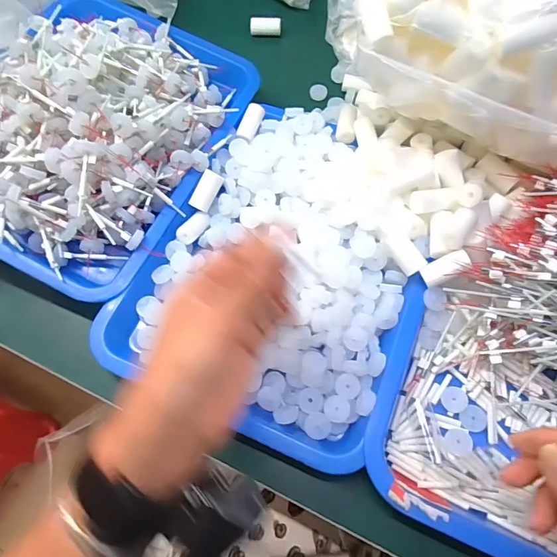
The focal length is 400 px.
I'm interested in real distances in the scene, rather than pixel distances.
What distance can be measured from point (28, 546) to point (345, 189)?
351 mm

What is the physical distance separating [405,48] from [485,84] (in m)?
0.07

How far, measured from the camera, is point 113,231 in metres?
0.36

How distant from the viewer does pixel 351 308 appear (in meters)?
0.36

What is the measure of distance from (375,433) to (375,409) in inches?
0.69

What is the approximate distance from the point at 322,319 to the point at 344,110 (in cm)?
23.1

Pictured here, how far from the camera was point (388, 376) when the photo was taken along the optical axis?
32.7 cm

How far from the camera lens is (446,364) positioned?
347mm

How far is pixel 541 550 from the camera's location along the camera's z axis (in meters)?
0.29

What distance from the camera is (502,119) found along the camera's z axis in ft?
1.07

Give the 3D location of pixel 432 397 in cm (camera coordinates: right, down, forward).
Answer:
(13.2, 10.2, 34.3)

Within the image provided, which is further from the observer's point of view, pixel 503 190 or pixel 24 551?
pixel 503 190

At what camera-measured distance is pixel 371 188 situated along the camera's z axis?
383mm

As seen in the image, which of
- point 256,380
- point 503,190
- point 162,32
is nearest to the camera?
point 256,380

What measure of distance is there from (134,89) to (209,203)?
13.5 centimetres

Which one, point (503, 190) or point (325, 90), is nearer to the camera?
point (503, 190)

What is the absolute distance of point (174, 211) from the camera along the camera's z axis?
1.309 feet

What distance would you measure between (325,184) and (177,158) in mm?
148

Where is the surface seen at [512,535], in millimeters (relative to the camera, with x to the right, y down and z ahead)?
(171, 188, 294)

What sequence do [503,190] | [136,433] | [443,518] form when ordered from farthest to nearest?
[503,190] > [443,518] > [136,433]

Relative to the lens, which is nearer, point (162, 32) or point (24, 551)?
point (24, 551)

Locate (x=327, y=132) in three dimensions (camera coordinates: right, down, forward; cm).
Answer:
(5.3, -15.5, 42.8)

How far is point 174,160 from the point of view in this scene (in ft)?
1.29
